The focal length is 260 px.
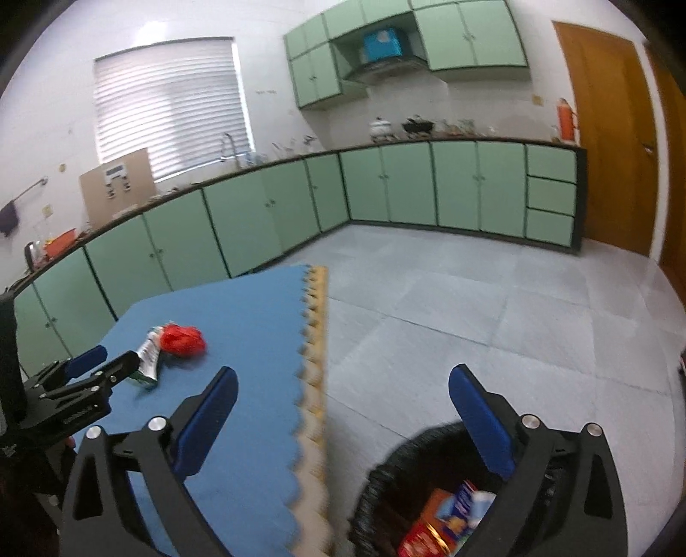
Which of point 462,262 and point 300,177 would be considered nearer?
point 462,262

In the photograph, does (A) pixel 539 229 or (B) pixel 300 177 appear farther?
(B) pixel 300 177

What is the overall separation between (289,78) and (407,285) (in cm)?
263.4

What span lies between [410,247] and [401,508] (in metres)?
1.685

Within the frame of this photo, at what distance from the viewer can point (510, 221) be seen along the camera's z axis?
1573 millimetres

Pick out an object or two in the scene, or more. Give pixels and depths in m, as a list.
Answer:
- wrapper [147, 356]: 0.290 m
- red trash [182, 338]: 0.306 m
- black-lined bin [386, 479]: 0.344 m

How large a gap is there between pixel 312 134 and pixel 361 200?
3.551 feet

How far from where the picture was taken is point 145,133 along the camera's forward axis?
1.358m

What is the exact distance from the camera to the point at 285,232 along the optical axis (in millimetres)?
2031

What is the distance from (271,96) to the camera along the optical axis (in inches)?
82.57

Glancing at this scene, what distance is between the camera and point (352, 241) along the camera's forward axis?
2.136 meters

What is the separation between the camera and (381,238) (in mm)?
2101

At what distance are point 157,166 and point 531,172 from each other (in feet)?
8.997

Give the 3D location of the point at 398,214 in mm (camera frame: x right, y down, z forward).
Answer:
(483, -676, 2205)

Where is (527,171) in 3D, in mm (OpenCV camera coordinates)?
(1234, -806, 1310)

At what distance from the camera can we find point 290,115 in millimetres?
2343

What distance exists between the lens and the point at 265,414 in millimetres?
238

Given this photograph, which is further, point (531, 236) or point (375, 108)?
point (375, 108)
